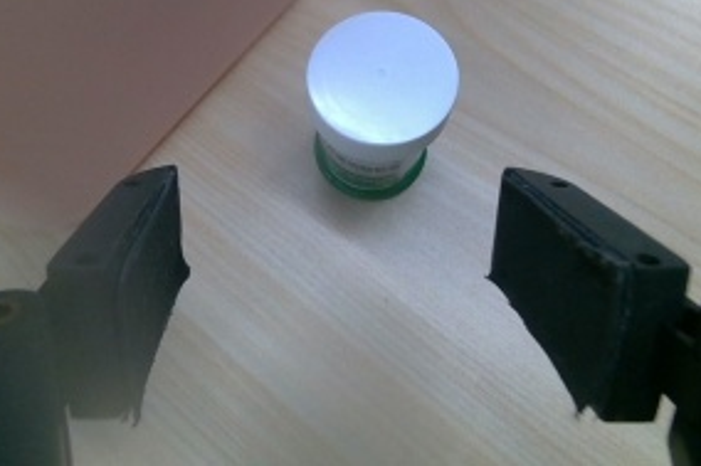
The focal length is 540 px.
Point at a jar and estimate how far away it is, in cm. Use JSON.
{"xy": [383, 102], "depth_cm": 13.8}
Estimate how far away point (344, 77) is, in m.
0.142
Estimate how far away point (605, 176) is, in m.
0.183
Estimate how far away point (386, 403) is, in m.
0.166
